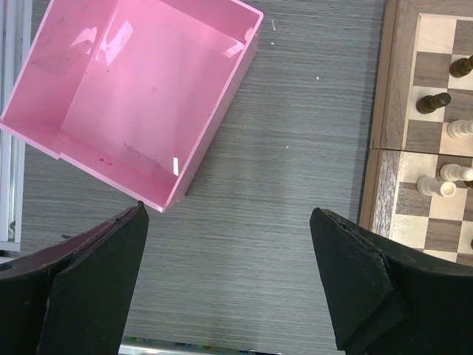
If a hand at the photo's centre retreats from the pink tray at column 127, row 85, does it go right or left? Right.
If the goal is to get the dark brown rook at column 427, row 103 nearer the photo's vertical midline, should I tap its left or right side? Right.
